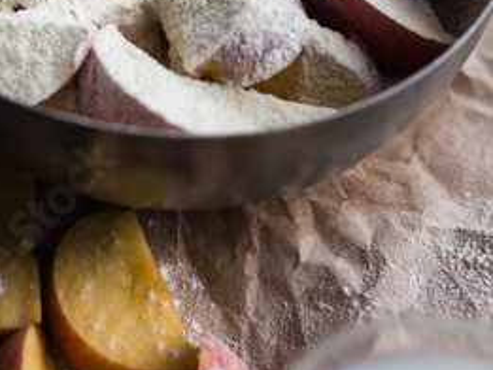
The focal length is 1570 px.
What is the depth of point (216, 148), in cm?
44.6
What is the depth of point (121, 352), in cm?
47.0
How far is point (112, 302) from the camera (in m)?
0.48
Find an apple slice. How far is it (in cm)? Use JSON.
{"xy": [174, 95], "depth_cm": 47.1}
